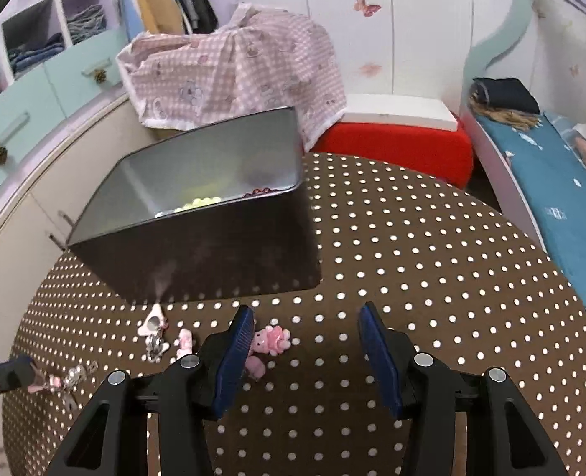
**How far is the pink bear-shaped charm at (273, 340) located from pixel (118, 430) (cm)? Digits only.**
8.9

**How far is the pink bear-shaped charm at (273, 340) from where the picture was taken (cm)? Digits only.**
12.2

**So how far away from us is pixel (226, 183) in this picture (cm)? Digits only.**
20.0

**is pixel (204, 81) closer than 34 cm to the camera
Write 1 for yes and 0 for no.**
0

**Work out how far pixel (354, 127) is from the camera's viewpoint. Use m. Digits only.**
1.019

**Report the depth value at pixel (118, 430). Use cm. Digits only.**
4.1

